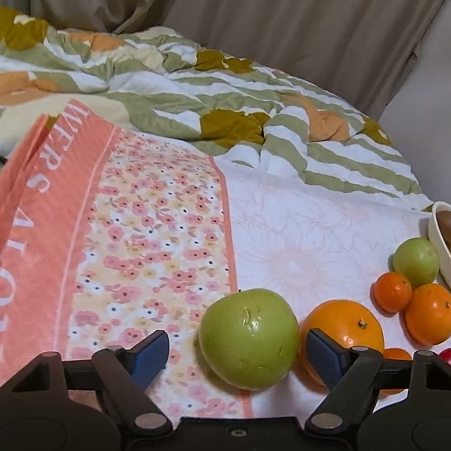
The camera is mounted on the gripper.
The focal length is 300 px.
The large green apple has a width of five centimetres.
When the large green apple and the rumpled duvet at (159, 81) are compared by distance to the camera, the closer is the large green apple.
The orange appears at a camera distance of seventeen centimetres.
